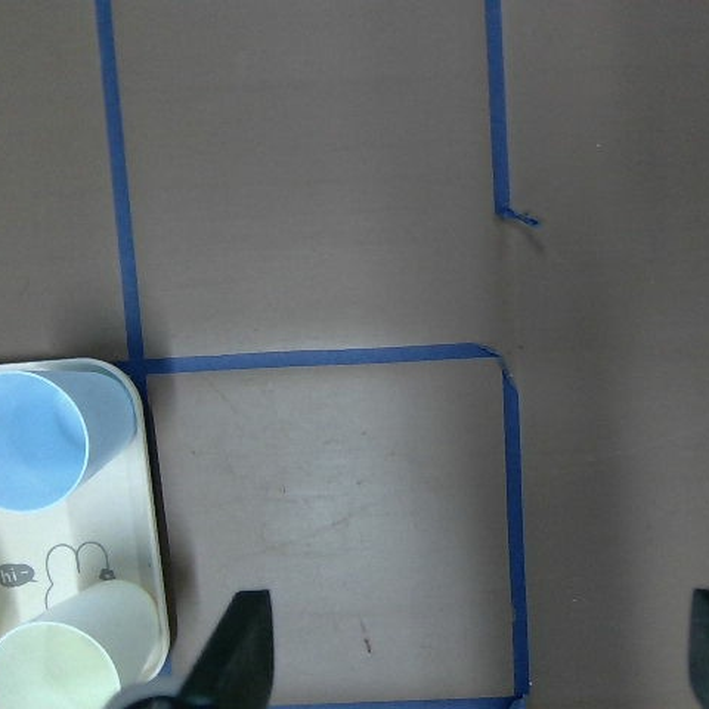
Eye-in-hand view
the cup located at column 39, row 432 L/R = left
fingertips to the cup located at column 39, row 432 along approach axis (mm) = 267
